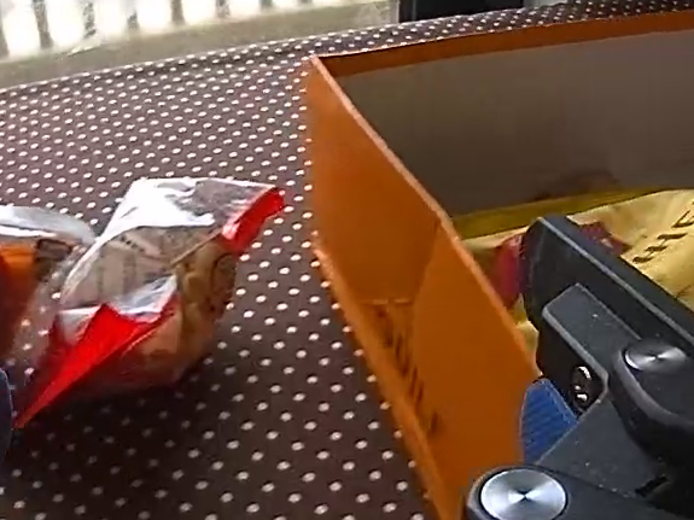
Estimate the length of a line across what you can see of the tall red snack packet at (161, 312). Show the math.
Physical span ~ 6.2 cm
Endpoints: (74, 266), (210, 339)
Span in the image = sqrt((210 - 74)**2 + (339 - 266)**2) = 154 px
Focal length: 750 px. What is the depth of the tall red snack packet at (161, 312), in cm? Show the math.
Depth = focal length * physical span / span in the image = 750 * 6.2 / 154 = 30.2 cm
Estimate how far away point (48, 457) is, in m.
0.289
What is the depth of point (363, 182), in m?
0.277
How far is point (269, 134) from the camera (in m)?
0.493
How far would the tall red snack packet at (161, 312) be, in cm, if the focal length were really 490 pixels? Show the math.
Depth = focal length * physical span / span in the image = 490 * 6.2 / 154 = 19.7 cm
